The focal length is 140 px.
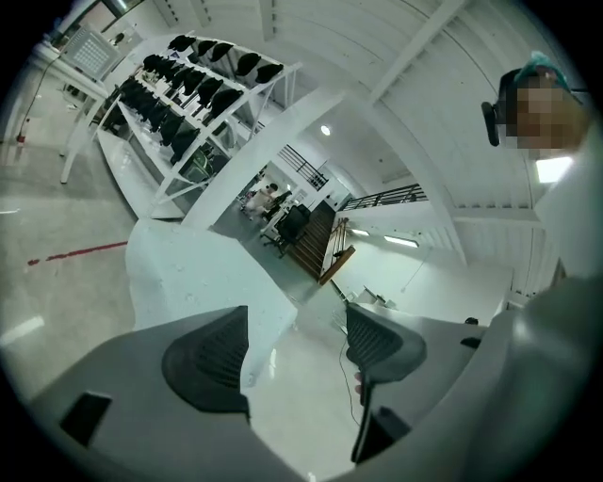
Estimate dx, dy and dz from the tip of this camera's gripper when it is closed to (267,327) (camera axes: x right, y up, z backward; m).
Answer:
(-0.118, -0.240, -0.312)

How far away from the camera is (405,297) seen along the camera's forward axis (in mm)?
2603

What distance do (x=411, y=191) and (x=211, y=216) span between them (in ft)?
14.557

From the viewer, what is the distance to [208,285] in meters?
0.367

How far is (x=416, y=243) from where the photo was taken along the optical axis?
2702 mm

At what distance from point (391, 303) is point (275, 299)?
10.774 feet

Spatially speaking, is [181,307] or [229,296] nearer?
[181,307]

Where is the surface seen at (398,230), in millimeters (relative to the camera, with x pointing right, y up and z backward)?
(2708, 237, -3518)

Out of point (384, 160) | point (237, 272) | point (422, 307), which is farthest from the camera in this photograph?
point (384, 160)

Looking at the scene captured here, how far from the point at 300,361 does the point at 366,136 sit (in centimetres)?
748.6

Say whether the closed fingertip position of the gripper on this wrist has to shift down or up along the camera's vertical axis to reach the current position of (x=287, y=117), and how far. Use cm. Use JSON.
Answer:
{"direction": "up", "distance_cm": 129.2}

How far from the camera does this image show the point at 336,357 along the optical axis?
60.86 inches

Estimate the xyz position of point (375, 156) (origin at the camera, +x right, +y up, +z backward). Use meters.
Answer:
(3.506, 3.847, -5.705)

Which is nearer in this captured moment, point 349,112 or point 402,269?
point 402,269

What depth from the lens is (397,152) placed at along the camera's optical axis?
61.17 inches

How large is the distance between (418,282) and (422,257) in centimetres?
71.5

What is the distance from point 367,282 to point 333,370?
3.005 metres

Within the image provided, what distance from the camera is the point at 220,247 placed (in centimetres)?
57.7

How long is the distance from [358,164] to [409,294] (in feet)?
21.902

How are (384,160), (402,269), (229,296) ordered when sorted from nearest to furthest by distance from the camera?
(229,296), (402,269), (384,160)

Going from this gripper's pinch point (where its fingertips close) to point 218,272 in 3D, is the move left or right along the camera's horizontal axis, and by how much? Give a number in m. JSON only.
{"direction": "left", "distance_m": 0.292}

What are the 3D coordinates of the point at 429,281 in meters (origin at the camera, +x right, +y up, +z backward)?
(2.751, -0.908, -2.381)

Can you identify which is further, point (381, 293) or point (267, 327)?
point (381, 293)

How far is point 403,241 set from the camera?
3072mm

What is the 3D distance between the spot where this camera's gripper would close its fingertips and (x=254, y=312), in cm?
41.6

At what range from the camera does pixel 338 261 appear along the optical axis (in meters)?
3.478

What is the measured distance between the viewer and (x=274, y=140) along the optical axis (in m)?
1.235
